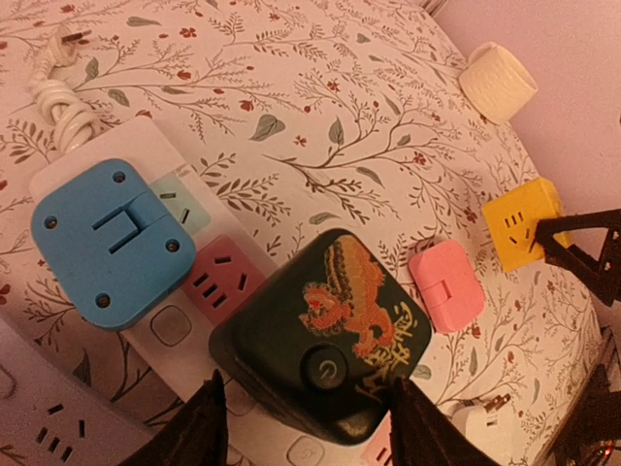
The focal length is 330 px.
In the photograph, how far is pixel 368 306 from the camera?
102 mm

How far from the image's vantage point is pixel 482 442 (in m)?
0.18

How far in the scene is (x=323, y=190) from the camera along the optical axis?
231mm

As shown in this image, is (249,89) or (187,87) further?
(249,89)

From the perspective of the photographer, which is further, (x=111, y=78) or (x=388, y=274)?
(x=111, y=78)

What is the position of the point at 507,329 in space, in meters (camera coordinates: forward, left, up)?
(0.259, -0.185, -0.094)

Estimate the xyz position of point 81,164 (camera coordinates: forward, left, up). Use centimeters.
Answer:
(13.5, 11.1, 3.1)

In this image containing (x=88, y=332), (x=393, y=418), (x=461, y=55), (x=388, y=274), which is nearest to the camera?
(x=393, y=418)

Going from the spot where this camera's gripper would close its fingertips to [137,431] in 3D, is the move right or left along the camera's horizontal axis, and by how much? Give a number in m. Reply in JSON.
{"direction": "left", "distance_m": 0.069}

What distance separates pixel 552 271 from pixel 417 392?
38.3 centimetres

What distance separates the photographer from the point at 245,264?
153mm

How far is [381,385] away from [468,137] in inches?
14.26

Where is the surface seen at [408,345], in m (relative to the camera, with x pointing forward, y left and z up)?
(0.103, -0.034, -0.039)

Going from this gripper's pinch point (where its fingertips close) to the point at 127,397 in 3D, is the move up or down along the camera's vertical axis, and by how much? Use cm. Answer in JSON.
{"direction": "down", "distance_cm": 3.0}

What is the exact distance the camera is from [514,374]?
0.24 metres

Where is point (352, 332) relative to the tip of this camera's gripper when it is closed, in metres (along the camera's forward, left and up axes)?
(0.002, -0.013, 0.020)

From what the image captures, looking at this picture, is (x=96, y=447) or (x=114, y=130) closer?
(x=96, y=447)

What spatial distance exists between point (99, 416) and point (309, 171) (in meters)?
0.20

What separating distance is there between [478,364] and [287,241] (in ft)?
0.60

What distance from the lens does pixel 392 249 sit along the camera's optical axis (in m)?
0.24

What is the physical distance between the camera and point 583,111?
38.8cm

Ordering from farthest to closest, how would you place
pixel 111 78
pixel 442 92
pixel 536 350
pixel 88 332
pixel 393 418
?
pixel 442 92 → pixel 536 350 → pixel 111 78 → pixel 88 332 → pixel 393 418

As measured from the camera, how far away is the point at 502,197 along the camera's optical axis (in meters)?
0.23

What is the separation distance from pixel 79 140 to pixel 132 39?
0.13 metres

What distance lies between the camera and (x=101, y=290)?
0.11 metres

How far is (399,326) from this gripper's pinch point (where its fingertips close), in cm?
3.7

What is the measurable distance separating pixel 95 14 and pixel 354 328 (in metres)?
0.33
